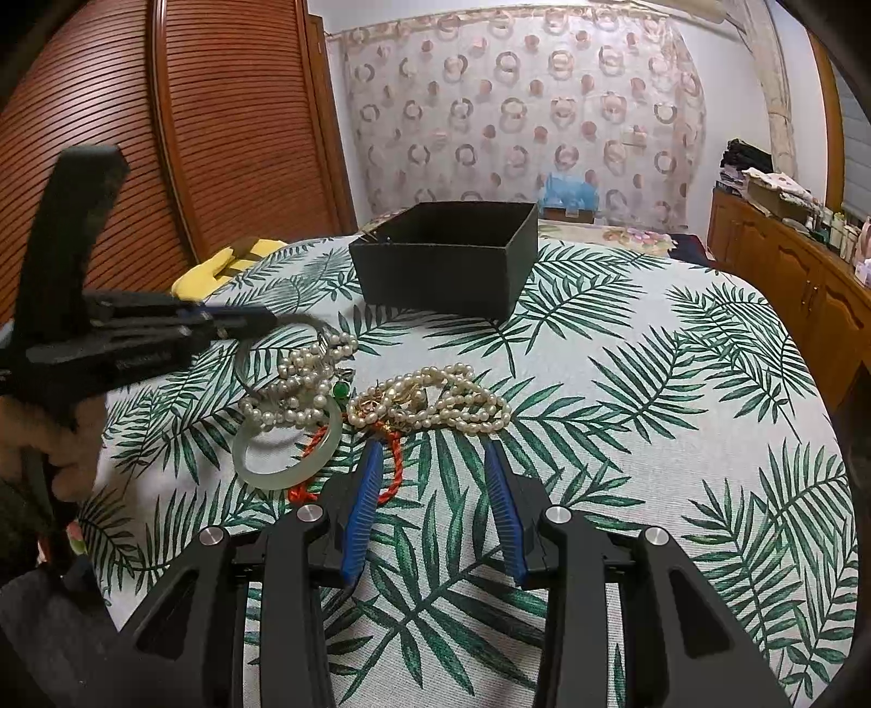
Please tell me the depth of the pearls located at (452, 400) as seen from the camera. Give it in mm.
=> 177 mm or so.
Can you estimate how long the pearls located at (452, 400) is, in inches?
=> Roughly 3.3 in.
